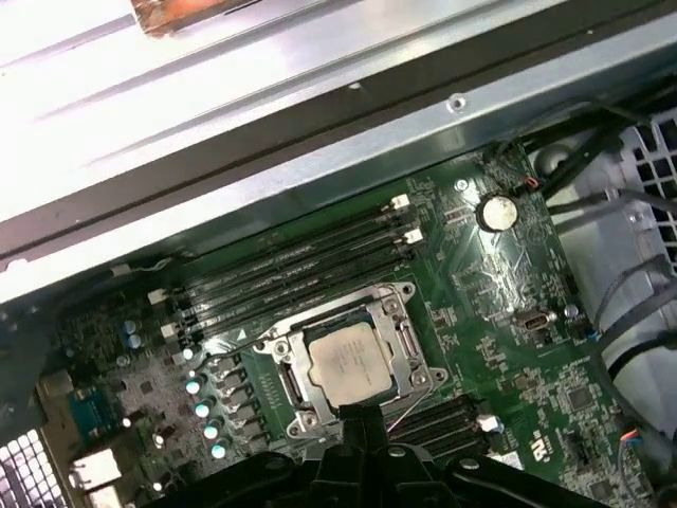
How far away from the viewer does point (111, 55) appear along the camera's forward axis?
10.63 inches

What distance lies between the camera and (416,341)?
0.808ft

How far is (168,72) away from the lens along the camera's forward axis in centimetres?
27.1

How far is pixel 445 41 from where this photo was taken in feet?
0.897

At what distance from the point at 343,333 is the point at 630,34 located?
0.610 ft

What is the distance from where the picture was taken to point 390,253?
248mm

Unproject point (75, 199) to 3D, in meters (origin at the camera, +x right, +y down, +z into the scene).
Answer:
(-0.063, -0.014, 0.100)

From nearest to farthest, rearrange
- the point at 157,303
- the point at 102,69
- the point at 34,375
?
the point at 34,375, the point at 157,303, the point at 102,69

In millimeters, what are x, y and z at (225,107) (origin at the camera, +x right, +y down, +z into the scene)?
(-72, -99, 274)

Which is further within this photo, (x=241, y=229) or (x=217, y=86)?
(x=217, y=86)

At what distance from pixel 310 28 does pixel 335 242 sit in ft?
0.471

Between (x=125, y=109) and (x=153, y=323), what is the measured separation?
0.141 m

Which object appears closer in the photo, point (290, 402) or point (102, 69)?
point (290, 402)

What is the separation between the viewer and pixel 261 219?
0.221 m

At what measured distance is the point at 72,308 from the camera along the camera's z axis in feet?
0.828

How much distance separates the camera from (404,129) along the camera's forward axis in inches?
3.96

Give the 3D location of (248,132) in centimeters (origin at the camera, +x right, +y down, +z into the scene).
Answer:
(-2.1, -3.0, 9.9)

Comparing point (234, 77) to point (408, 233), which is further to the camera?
point (234, 77)

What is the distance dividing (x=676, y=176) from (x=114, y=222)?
276 millimetres

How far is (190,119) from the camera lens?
0.900 ft

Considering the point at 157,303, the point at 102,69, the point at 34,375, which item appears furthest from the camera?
the point at 102,69

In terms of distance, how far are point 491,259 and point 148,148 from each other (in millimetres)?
229

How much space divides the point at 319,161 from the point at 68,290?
0.517 ft
